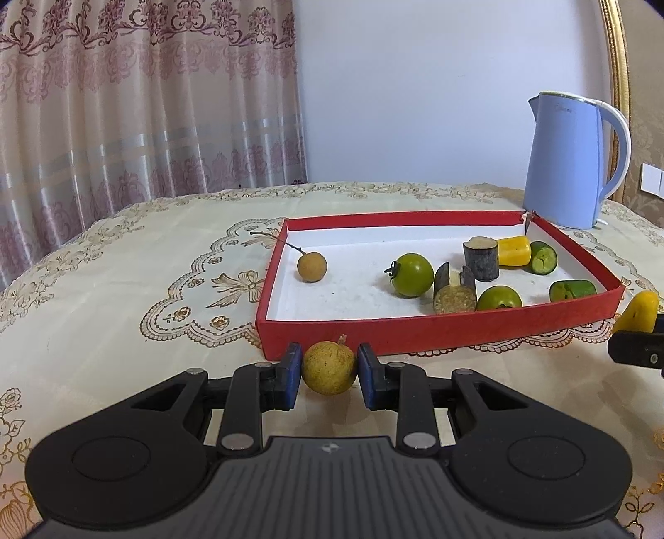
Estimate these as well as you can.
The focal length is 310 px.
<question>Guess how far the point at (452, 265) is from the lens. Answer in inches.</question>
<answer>11.8 inches</answer>
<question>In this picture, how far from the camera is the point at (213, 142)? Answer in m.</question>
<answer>0.955 metres</answer>
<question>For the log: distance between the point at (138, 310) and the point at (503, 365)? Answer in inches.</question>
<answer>12.4 inches</answer>
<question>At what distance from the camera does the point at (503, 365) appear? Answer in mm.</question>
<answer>181 millimetres</answer>
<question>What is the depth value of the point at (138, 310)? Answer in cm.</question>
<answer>25.9 centimetres</answer>
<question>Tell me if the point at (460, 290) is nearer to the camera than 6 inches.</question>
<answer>Nope</answer>
